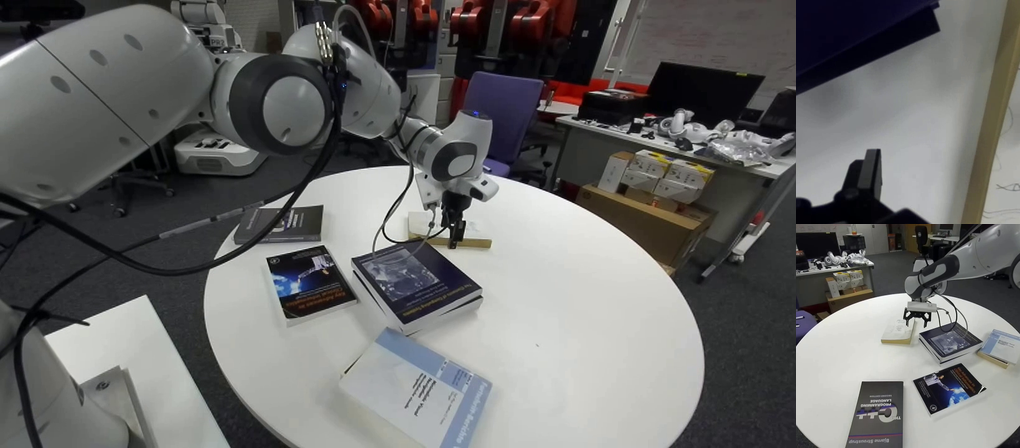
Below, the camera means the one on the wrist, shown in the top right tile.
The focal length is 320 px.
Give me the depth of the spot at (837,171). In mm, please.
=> 196 millimeters
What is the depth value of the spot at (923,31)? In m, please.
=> 0.146 meters
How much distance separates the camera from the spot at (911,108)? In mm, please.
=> 189 millimeters
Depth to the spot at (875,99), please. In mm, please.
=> 185 millimeters
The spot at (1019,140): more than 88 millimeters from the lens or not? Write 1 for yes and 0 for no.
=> 1
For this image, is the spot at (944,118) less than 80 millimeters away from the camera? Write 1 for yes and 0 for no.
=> 0
